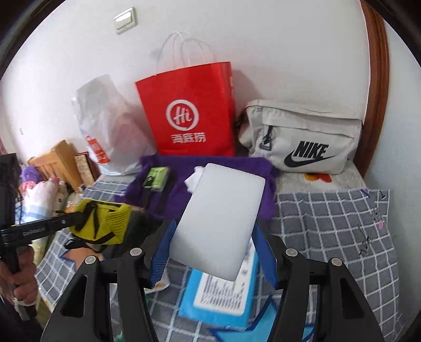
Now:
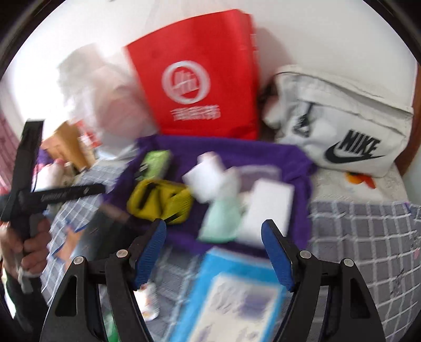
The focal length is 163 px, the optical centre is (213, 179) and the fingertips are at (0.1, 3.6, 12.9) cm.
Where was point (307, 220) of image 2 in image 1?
[274, 206]
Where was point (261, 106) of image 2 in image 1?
[237, 131]
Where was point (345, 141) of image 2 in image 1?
[298, 150]
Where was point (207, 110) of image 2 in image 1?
[197, 135]
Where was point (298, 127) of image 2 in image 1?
[263, 144]
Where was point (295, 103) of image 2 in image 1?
[260, 127]
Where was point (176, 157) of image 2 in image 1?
[173, 171]
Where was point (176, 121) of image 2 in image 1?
[174, 143]
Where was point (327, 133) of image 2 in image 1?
[284, 145]
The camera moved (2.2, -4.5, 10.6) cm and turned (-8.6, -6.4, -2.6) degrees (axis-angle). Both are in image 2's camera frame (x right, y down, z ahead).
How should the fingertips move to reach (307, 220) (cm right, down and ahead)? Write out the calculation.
Match in image 1: (274, 206)
Lens distortion: too large to triangulate
Estimated depth ≈ 18.4 cm
Right of the camera ≈ 12.4 cm
Down from the camera ≈ 5.4 cm
Offset = (right, down, depth) − fingertips = (12.4, 5.4, 18.4) − (0.1, 3.6, 12.9) = (12.3, 1.8, 5.5) cm
Between the fingers? no
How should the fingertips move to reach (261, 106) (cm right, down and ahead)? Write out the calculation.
Match in image 1: (237, 131)
Lens distortion: too large to triangulate
Estimated depth ≈ 29.2 cm
Right of the camera ≈ 9.6 cm
Down from the camera ≈ -14.4 cm
Offset = (right, down, depth) − fingertips = (9.6, -14.4, 29.2) − (0.1, 3.6, 12.9) = (9.5, -18.0, 16.3) cm
Between the fingers? no
